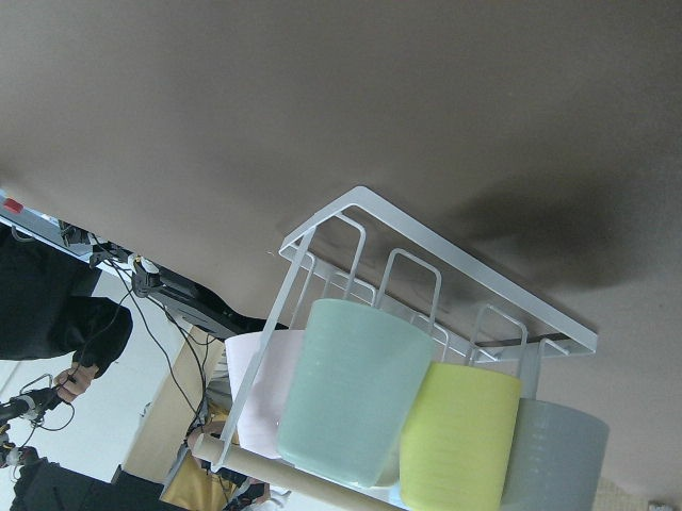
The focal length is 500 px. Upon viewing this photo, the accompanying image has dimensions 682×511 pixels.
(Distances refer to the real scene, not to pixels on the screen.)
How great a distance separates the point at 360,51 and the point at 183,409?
1106 mm

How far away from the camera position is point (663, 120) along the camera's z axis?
0.193 meters

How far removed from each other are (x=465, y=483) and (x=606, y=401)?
0.303 metres

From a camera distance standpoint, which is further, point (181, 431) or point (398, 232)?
point (181, 431)

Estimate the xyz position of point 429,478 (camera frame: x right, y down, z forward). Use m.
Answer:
(0.050, 0.125, 0.281)

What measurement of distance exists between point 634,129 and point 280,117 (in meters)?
0.172

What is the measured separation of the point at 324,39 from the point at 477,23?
0.219 ft

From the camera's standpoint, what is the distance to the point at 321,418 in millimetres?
250

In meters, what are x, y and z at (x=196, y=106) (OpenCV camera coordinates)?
(-0.086, -0.090, 0.294)

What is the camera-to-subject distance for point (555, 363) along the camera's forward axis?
1.503ft

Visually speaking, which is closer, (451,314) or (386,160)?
(386,160)

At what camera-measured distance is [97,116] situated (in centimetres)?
34.4

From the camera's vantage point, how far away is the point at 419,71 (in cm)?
21.4

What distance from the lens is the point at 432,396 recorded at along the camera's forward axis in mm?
286

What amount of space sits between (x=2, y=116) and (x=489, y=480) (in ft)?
1.461

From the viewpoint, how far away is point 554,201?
0.847 feet

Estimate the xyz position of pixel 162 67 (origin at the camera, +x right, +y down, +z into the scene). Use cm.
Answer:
(-9.8, -10.5, 27.2)

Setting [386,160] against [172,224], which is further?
[172,224]

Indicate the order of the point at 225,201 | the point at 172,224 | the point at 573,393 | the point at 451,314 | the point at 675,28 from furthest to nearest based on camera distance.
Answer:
the point at 573,393
the point at 172,224
the point at 451,314
the point at 225,201
the point at 675,28

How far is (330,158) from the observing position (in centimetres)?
29.3

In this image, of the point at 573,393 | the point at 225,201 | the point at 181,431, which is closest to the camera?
the point at 225,201

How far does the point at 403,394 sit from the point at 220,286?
1.312ft

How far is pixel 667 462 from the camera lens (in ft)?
2.073
